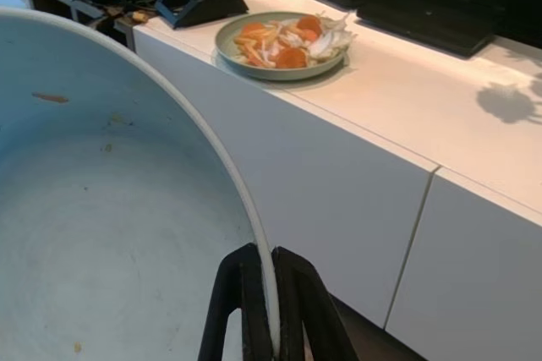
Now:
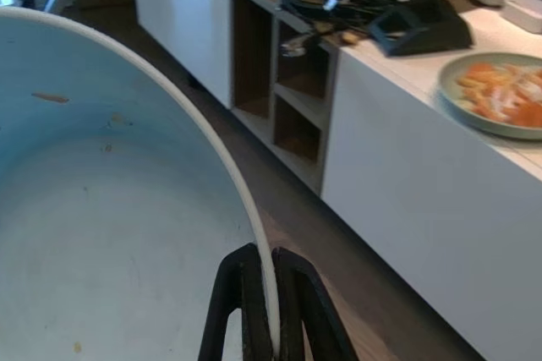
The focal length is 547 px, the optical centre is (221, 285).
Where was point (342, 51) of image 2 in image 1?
[135, 29]
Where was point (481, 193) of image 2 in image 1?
[268, 132]
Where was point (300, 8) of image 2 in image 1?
out of view
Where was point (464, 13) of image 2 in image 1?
out of view
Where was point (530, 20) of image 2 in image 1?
out of view
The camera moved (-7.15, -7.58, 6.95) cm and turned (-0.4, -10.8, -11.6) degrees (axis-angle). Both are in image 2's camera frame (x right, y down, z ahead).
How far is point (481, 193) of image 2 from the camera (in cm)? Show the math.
In image 1: (268, 132)
Lens distortion: small
Without the rotation = (268, 132) rotated by (0.4, 10.8, 11.6) degrees = (406, 145)
Shift in x = 406 − 481 = -75 px
Pixels from centre = 406 − 221 = 185 px
Depth = (focal length × move right − pixels from centre × move ahead) / shift = (547 × (-7.15) − 185 × 6.95) / (-75) = (-3911.05 − 1285.75) / (-75) = -5196.8 / (-75) = 69.3 cm
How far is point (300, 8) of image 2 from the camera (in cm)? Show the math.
In image 1: out of view, so can't triangulate
Estimated depth ≈ 90.6 cm
